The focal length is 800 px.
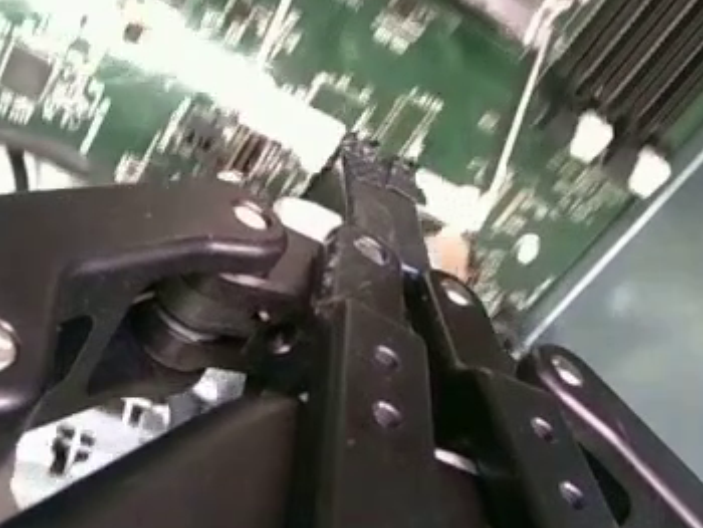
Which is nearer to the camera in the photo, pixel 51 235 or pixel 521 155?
pixel 51 235

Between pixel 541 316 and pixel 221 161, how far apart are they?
109 millimetres

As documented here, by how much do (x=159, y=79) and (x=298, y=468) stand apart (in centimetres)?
14.9

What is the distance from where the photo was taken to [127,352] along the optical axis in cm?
10.7

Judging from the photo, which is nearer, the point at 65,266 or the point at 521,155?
the point at 65,266

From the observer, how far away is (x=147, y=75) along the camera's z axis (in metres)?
0.201

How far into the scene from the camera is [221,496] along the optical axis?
2.81 inches

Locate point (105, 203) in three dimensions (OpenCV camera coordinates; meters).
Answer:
(-0.031, -0.008, 0.099)

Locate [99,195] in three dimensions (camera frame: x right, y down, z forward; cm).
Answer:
(-3.2, -0.9, 10.1)

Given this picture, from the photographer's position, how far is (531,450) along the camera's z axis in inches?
3.60

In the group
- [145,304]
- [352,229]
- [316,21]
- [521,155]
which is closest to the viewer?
[145,304]

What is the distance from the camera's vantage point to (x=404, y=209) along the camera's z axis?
0.495ft

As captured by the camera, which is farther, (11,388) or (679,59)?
(679,59)

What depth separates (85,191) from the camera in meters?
0.099

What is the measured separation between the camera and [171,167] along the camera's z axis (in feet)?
0.708

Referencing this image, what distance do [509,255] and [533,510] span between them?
16.4cm

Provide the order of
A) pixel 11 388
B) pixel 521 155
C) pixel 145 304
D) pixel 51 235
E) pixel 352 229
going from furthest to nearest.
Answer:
pixel 521 155 → pixel 352 229 → pixel 145 304 → pixel 51 235 → pixel 11 388

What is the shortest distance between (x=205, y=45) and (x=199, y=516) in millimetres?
153

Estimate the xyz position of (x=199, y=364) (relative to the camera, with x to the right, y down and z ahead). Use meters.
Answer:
(-0.021, 0.014, 0.110)

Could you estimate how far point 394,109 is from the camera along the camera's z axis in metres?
0.212

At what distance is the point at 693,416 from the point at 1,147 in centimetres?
25.7

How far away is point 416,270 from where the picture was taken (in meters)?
0.141

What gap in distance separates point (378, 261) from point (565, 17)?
10.7cm
